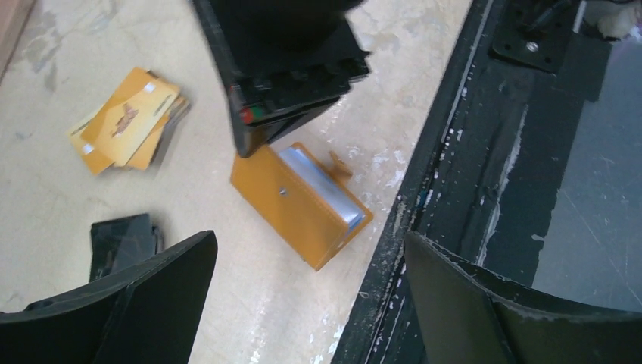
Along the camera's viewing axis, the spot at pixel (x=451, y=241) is 29.7 centimeters out.
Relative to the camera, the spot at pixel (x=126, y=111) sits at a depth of 30.4 centimeters.
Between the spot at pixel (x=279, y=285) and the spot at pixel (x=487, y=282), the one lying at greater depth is the spot at pixel (x=279, y=285).
